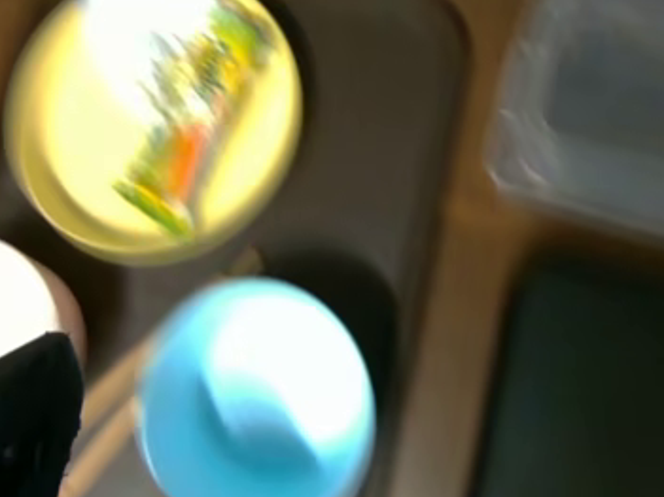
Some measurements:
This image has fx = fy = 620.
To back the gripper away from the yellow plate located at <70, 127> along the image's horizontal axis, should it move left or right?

right

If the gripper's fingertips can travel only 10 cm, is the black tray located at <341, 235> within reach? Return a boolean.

false

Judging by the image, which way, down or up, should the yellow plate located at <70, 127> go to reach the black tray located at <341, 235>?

down

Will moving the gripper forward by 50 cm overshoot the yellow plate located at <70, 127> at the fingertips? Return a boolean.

true

